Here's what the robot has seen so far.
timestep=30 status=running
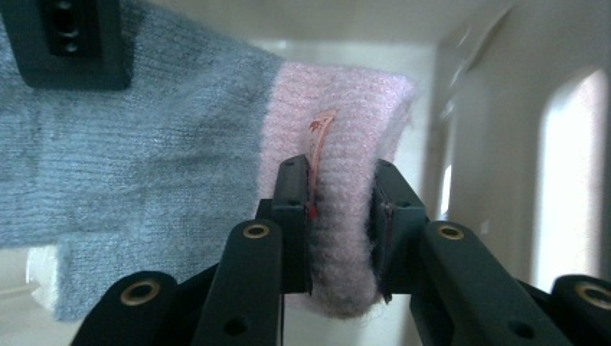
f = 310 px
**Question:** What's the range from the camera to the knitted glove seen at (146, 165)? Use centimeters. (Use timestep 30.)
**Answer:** 10.5 cm

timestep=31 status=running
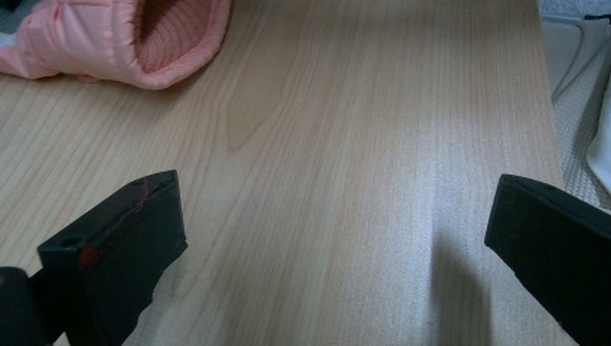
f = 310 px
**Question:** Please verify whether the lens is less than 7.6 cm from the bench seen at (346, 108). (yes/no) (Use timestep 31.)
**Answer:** no

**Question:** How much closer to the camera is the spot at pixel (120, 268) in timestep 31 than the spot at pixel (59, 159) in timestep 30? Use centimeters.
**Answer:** 3.8 cm

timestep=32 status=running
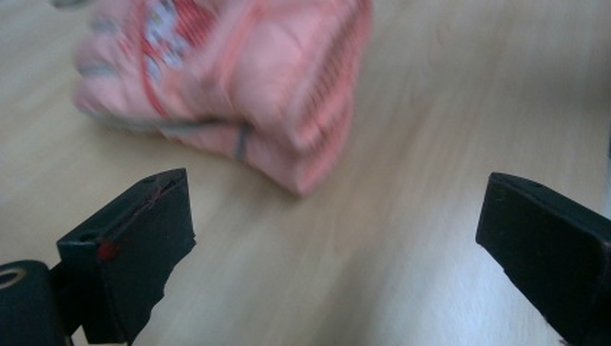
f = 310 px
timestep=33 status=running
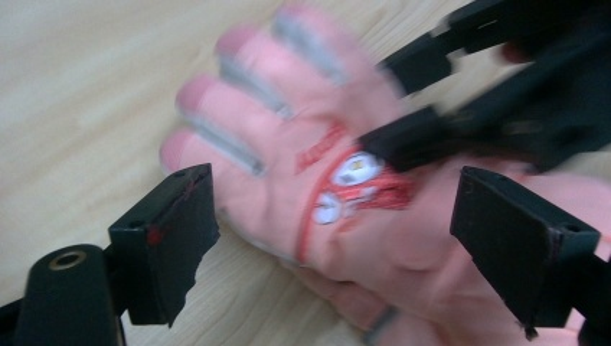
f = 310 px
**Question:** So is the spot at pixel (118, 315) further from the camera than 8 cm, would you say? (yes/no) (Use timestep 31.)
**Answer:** no

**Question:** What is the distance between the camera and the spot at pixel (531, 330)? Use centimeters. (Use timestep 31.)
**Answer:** 9.6 cm

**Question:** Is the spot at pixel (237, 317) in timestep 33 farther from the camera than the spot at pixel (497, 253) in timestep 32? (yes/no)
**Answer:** yes

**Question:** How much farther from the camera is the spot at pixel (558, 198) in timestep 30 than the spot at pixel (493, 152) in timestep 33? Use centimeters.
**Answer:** 3.6 cm

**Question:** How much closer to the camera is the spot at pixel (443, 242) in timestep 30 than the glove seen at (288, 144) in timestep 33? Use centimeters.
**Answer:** 6.3 cm

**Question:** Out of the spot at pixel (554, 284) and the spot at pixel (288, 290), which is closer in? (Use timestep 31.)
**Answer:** the spot at pixel (554, 284)

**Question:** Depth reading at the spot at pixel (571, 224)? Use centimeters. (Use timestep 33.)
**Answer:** 6.1 cm

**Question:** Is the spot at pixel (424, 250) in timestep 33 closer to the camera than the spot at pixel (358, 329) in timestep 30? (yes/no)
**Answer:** yes

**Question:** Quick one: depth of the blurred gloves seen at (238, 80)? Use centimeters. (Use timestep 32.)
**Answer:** 16.1 cm

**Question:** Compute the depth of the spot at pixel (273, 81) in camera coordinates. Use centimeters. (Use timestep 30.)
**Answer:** 11.6 cm

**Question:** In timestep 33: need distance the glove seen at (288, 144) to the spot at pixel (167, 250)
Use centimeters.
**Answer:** 7.0 cm

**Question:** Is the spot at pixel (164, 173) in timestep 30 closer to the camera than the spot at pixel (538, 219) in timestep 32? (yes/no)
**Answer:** no

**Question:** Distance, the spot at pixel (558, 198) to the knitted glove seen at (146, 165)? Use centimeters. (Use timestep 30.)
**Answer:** 17.1 cm

